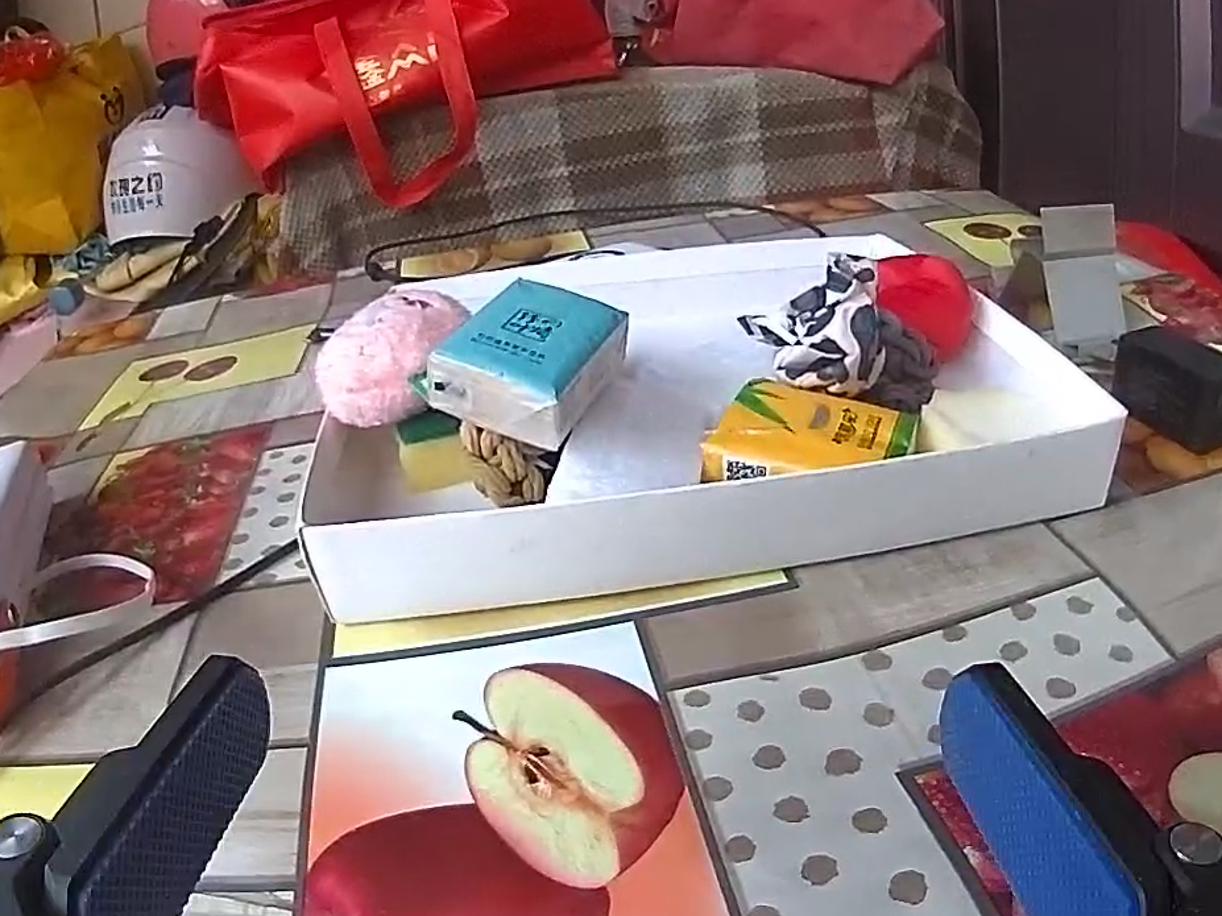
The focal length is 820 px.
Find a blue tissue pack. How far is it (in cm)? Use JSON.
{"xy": [530, 365], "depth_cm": 27.6}
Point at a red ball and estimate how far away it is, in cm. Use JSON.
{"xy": [926, 299], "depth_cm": 36.2}
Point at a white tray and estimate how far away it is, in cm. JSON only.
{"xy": [721, 537], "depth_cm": 26.0}
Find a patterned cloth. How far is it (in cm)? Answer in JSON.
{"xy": [827, 326], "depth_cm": 31.1}
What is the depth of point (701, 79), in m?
0.749
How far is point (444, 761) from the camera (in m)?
0.215
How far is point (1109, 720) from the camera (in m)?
0.194
